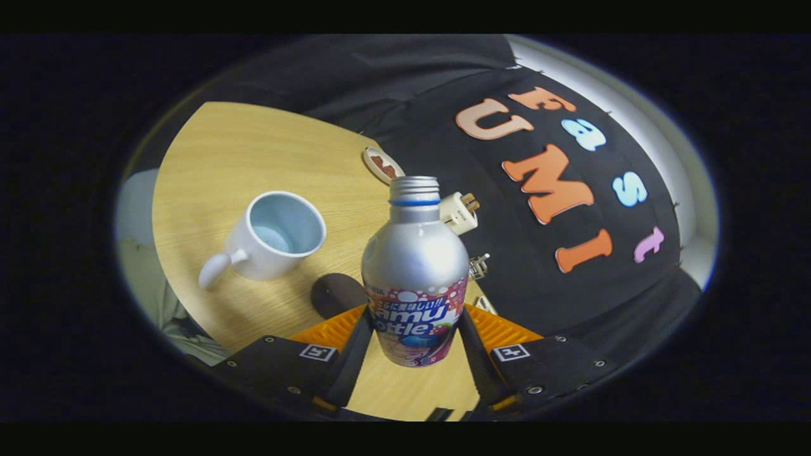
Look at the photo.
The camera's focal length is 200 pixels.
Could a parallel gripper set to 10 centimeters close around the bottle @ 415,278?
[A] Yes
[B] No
A
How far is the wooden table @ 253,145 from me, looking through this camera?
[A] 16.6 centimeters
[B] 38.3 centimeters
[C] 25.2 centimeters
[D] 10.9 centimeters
C
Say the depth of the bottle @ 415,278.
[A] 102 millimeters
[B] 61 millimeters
A
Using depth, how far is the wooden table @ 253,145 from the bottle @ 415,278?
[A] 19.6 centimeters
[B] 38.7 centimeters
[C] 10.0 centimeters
B
